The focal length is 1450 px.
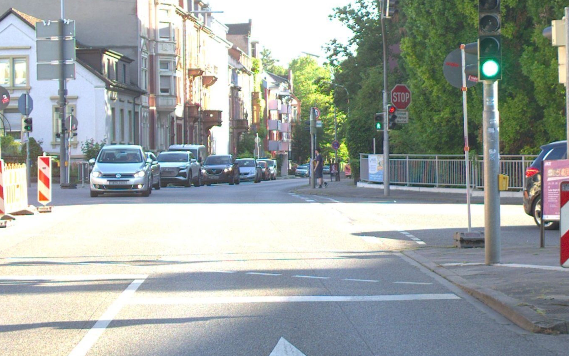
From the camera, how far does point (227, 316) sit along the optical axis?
524 inches

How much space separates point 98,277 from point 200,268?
161 cm

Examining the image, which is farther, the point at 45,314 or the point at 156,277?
the point at 156,277

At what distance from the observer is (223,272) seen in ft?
59.4

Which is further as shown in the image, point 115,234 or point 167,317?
point 115,234

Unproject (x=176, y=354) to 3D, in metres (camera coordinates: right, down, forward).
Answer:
(-0.82, 1.33, 11.02)

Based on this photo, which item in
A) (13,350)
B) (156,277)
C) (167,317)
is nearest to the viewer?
(13,350)

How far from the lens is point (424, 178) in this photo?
5236 centimetres

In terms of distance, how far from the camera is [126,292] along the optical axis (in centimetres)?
1562

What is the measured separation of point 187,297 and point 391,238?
371 inches

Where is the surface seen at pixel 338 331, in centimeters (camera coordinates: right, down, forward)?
(46, 129, 1223)

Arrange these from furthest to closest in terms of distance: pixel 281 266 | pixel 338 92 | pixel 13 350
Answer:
pixel 338 92, pixel 281 266, pixel 13 350

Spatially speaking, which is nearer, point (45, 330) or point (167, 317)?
point (45, 330)

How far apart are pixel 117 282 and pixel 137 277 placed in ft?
2.31

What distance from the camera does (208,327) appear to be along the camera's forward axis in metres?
12.6

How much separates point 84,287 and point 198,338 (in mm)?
4576

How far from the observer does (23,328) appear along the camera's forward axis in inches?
491

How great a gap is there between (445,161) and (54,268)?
3564cm

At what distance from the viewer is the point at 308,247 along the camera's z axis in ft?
72.6

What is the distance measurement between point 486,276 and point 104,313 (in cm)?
505

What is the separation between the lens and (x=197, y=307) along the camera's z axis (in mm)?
14199

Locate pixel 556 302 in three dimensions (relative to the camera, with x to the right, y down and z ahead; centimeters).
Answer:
(248, 112, 1308)

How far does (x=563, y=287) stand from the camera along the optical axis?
49.2ft
